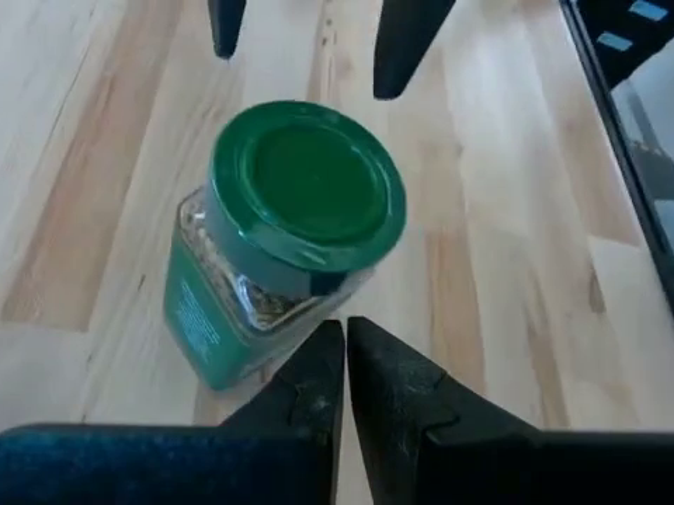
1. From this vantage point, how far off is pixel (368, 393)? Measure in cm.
8.2 centimetres
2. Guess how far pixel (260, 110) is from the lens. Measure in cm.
9.9 centimetres
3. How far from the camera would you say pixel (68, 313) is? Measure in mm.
164 millimetres
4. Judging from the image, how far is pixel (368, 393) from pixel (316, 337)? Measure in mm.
15 millimetres
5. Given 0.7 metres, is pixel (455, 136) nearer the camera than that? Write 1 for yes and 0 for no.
1
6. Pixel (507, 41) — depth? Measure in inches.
14.6 inches
